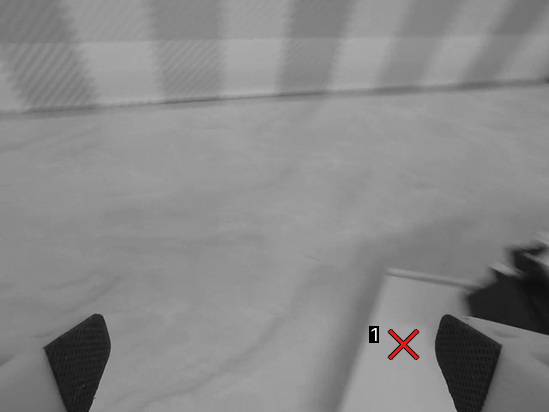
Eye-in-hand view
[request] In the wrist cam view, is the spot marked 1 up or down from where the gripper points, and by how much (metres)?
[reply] down by 0.177m
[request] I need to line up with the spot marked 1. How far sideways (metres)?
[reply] right by 0.123m
